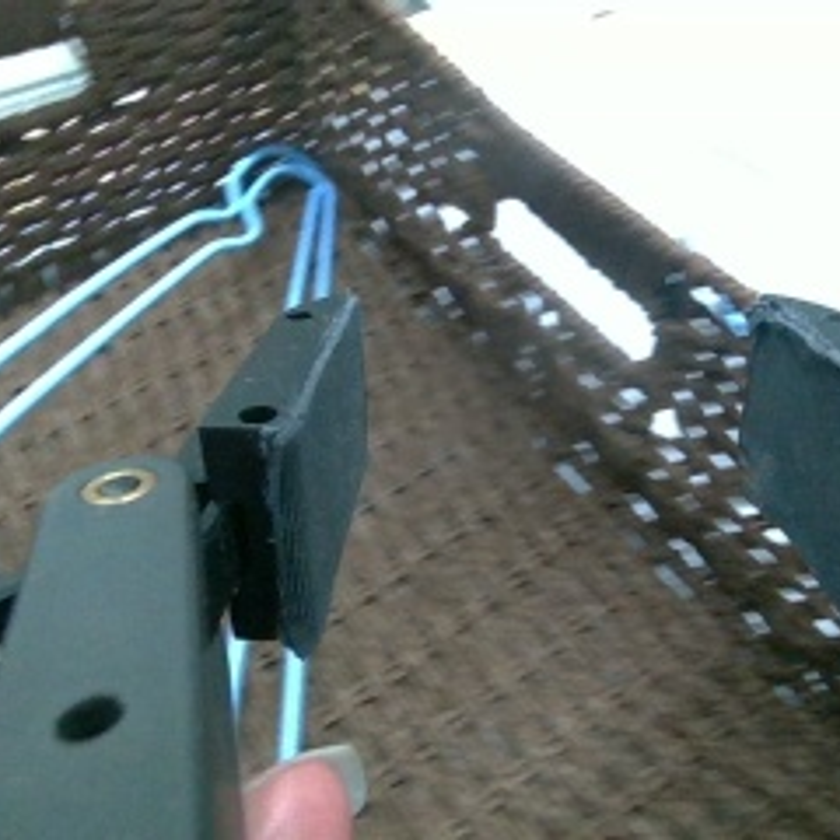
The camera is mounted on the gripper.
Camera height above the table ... 24.1 cm
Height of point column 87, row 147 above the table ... 4.7 cm
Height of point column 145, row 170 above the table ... 2.8 cm
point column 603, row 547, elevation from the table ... 0.0 cm
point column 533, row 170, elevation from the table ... 9.8 cm
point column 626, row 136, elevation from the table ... 0.0 cm
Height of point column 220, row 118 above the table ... 4.1 cm
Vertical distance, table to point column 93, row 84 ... 7.1 cm
